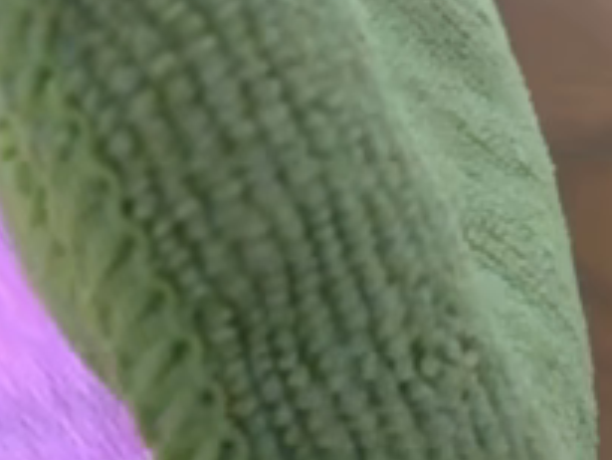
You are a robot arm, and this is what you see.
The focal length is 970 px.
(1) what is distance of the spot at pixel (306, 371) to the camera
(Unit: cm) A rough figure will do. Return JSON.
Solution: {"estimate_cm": 6}
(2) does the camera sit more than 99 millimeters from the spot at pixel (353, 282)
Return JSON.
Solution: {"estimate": false}
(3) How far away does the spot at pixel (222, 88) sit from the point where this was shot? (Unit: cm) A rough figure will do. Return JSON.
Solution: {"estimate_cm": 6}
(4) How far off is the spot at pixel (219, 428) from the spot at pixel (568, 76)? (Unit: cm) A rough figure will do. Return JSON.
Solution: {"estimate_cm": 27}
